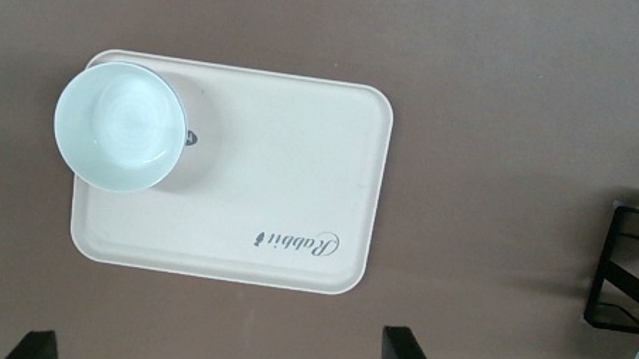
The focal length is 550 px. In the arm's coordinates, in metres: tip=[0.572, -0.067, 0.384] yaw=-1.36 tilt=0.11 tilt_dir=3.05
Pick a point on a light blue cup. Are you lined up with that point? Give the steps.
Light blue cup: at (122, 133)
Spot straight below the gripper: (260, 117)
Error right in the image: about -0.134 m
Error up in the image: about -0.010 m
Image right, in the arm's axes = (cos(yaw), sin(yaw)) = (cos(-1.36), sin(-1.36)) = (0.209, -0.978)
Image up, in the arm's axes = (-sin(yaw), cos(yaw)) = (0.978, 0.209)
Move = error right * image right + error up * image up = -0.134 * (0.209, -0.978) + (-0.010) * (0.978, 0.209) = (-0.038, 0.129) m
New position = tip + move = (0.572, -0.067) + (-0.038, 0.129) = (0.534, 0.062) m
Distance to move = sqrt((-0.038)^2 + 0.129^2) = 0.134 m
Lined up (within 0.02 m)? 0.134 >= 0.02, so no
